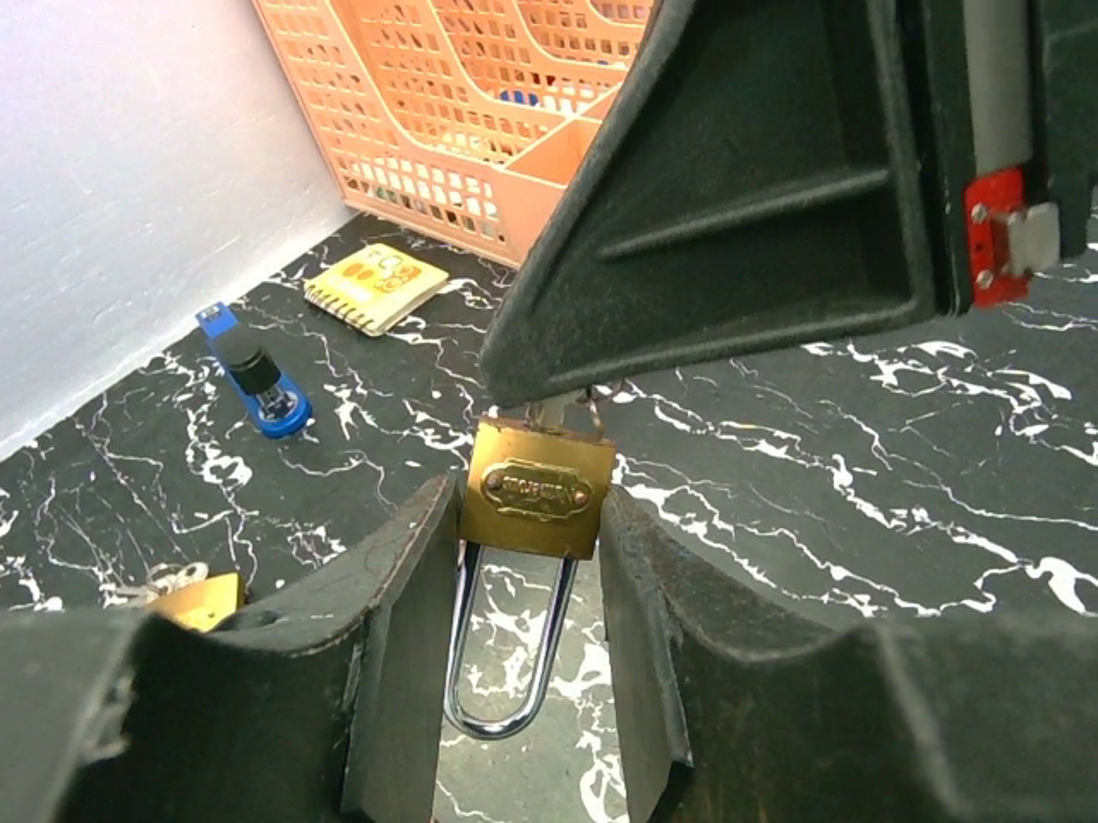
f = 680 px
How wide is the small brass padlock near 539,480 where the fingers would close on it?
27 mm
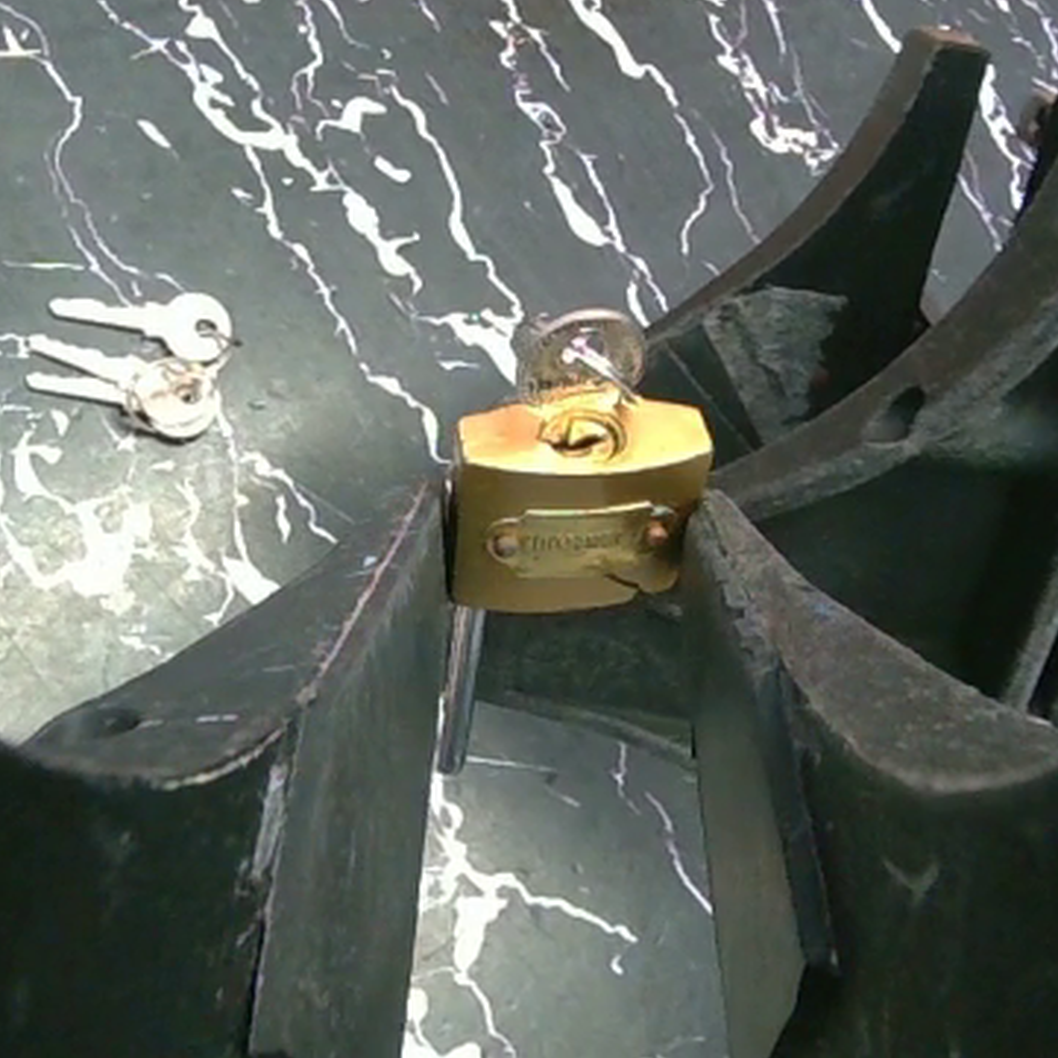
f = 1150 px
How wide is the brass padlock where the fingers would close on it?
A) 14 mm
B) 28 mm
B) 28 mm
